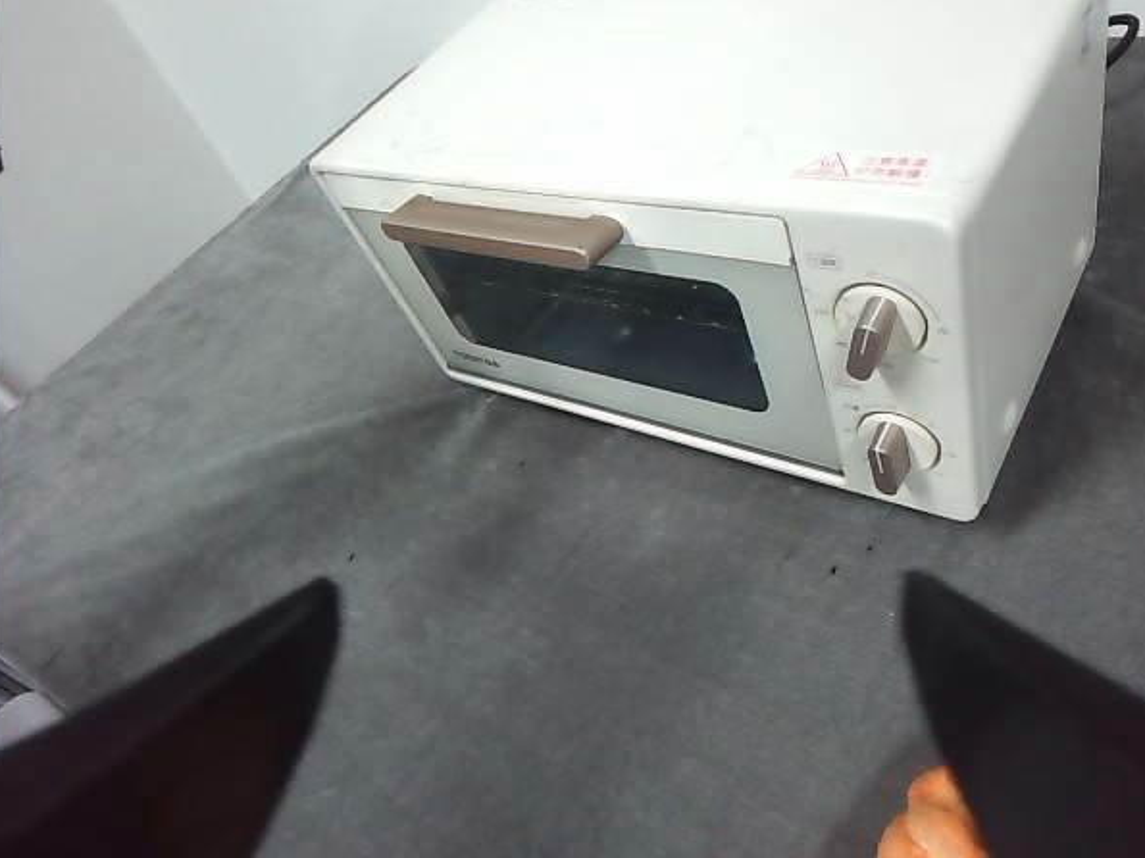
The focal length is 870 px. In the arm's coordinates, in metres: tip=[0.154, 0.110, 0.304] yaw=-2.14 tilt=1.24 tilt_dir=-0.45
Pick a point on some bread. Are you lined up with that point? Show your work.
Bread: at (936, 822)
Spot straight below the gripper: below the picture
Offset right in the picture: about 0.035 m
Offset up in the picture: about 0.059 m
Picture right, in the arm's axes = (cos(yaw), sin(yaw)) = (cos(-2.14), sin(-2.14)) = (-0.539, -0.842)
Picture up, in the arm's axes = (-sin(yaw), cos(yaw)) = (0.842, -0.539)
Move = offset right * picture right + offset up * picture up = 0.035 * (-0.539, -0.842) + 0.059 * (0.842, -0.539) = (0.031, -0.061) m
Target = tip + move = (0.154, 0.110) + (0.031, -0.061) = (0.185, 0.049) m
Length of the move = sqrt(0.031^2 + (-0.061)^2) = 0.068 m
Lined up (within 0.02 m)? 0.068 >= 0.02, so no
